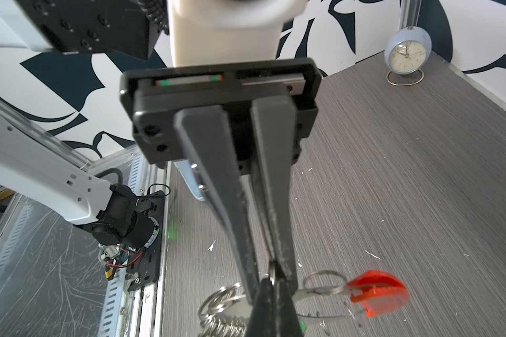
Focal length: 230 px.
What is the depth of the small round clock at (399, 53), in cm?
47.6
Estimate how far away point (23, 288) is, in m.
0.524
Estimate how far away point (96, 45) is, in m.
0.153
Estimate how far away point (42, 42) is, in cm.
15.2
